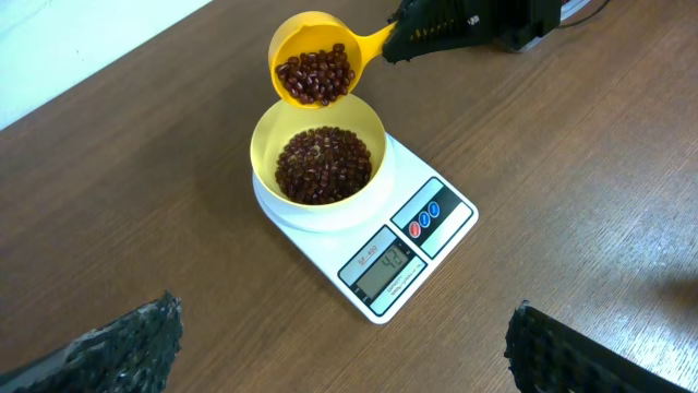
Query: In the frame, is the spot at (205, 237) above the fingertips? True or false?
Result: True.
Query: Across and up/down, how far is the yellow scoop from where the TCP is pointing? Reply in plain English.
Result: Go 2.4 cm to the left and 6.8 cm up.
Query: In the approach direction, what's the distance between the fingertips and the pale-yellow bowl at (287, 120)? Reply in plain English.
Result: Around 27.1 cm forward.
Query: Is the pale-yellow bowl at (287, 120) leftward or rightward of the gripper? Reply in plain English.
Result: Pretty sure it's left.
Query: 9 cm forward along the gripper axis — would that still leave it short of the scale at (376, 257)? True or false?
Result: true
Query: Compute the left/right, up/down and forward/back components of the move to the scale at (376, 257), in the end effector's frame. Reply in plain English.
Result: The hand-frame displacement from the fingertips to the scale at (376, 257) is 2.6 cm to the right, 12.4 cm down and 20.3 cm forward.
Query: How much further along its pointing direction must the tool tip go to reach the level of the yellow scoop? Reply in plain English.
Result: 17.6 cm from the fingertips.
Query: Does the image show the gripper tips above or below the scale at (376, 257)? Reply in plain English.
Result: In the image, the gripper tips are below the scale at (376, 257).
